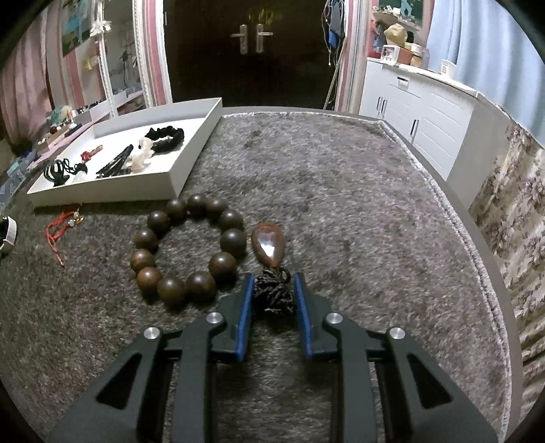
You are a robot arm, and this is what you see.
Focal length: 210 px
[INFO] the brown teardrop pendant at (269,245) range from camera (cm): 13.8
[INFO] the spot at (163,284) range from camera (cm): 11.4
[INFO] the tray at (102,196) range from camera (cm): 17.4
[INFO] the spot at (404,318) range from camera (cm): 11.2
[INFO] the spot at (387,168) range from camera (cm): 23.7
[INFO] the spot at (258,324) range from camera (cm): 11.4
